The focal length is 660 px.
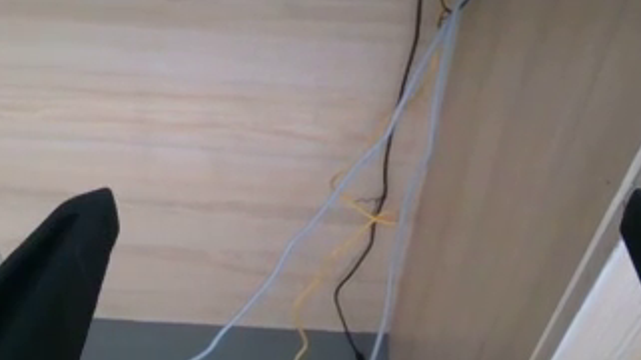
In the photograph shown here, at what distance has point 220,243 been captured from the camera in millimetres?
1094

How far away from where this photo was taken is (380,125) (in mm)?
923

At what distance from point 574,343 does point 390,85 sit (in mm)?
504

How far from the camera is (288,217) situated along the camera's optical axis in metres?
1.046

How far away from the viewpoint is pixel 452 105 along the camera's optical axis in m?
0.813

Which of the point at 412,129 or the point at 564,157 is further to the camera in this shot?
the point at 412,129

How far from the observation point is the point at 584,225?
0.426 metres

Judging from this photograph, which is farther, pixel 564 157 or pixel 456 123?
pixel 456 123

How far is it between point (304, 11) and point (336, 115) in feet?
0.500

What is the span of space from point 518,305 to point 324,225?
53.5 cm

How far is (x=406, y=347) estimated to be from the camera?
39.57 inches

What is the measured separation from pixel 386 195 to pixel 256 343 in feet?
1.329

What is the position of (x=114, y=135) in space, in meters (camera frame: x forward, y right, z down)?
(0.961, -0.289, -0.061)

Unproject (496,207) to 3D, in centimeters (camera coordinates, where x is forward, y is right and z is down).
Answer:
(61.5, 16.1, 2.6)

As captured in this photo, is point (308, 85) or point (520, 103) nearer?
point (520, 103)

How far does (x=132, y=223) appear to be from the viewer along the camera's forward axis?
1088 millimetres

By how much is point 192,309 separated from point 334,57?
1.912 ft

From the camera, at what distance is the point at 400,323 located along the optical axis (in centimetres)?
108.3

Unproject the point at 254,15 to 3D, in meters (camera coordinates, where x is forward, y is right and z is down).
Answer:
(0.828, -0.078, -0.195)

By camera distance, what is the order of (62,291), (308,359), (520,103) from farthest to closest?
(308,359), (520,103), (62,291)

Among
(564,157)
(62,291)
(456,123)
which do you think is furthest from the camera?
(456,123)

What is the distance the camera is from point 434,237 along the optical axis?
87.1cm

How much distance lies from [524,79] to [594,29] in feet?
0.420
